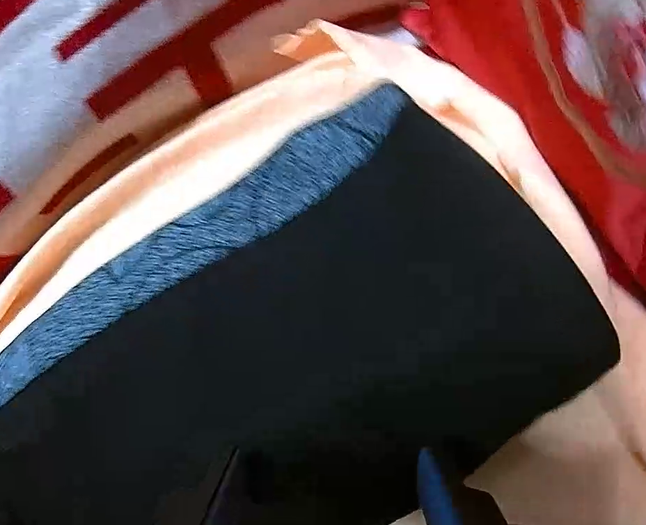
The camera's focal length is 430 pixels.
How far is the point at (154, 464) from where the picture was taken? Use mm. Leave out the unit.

139

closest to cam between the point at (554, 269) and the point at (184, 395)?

point at (554, 269)

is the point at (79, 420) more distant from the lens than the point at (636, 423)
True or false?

True

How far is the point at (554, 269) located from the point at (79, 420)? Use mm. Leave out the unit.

194

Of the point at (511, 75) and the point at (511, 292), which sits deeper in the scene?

point at (511, 75)

